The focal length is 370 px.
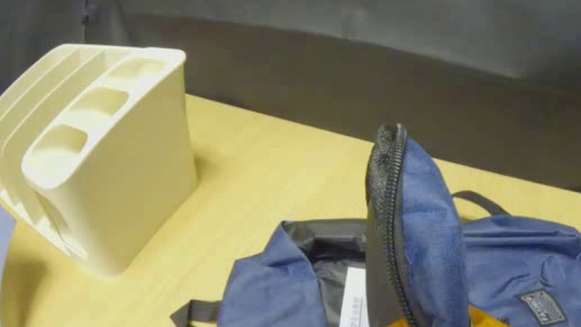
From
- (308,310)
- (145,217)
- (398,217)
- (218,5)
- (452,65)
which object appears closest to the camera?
(398,217)

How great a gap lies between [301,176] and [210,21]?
401mm

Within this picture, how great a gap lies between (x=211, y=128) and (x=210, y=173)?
0.512 ft

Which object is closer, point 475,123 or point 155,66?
point 155,66

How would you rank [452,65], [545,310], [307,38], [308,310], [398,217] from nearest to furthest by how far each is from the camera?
[398,217]
[545,310]
[308,310]
[452,65]
[307,38]

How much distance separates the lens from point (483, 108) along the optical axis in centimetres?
45.0

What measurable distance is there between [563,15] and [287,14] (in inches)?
16.17

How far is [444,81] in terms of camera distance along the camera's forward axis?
462 millimetres

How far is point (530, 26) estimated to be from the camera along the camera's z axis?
0.357m

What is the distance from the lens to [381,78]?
0.520 m

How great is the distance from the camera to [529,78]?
0.386 meters

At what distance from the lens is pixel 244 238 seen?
16.40 inches

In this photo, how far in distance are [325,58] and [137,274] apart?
16.91 inches

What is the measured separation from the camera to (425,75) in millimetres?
475

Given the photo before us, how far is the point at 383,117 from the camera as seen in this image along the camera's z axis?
55.8 centimetres

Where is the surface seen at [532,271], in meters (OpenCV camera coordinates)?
(0.211, 0.113, 0.268)

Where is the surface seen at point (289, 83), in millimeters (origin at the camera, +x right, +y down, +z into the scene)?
(-8, -154, 629)

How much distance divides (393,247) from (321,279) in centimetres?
23.4

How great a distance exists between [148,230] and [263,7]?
42.9 centimetres

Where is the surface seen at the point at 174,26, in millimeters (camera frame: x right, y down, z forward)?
(-275, -317, 717)

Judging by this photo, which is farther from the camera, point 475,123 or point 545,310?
point 475,123

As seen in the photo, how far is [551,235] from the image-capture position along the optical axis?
0.284 meters

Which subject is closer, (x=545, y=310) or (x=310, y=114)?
(x=545, y=310)
